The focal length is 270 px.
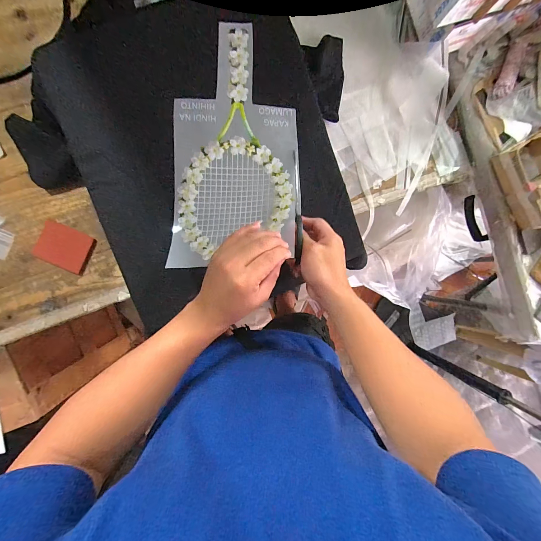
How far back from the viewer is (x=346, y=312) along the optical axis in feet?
1.09

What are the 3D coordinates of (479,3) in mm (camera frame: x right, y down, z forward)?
(344, -439, 437)

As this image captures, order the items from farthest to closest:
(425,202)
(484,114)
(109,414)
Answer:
(425,202), (484,114), (109,414)

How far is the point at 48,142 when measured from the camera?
504 millimetres

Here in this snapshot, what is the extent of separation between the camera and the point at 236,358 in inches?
16.02

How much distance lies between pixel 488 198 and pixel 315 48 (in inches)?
19.67

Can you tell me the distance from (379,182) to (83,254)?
632mm

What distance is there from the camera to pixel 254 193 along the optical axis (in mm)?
415

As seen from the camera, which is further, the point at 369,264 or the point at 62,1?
the point at 369,264

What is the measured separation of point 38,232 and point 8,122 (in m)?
0.21

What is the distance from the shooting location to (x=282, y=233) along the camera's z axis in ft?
1.20

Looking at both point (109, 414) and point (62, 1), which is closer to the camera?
point (109, 414)

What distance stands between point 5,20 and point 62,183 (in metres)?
0.31

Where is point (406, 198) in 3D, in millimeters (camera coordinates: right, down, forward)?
(306, -161, 599)

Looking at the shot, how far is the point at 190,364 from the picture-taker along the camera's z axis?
337 mm

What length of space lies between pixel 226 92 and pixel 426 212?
2.584 ft

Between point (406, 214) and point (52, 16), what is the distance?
1033 mm

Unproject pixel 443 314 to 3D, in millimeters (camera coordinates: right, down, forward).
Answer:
(893, 227, 1369)

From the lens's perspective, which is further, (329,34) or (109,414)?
(329,34)

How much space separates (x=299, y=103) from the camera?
1.410 ft

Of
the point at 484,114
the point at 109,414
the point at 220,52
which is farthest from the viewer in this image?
the point at 484,114

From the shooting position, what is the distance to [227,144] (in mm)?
422

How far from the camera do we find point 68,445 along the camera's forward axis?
26.5 centimetres
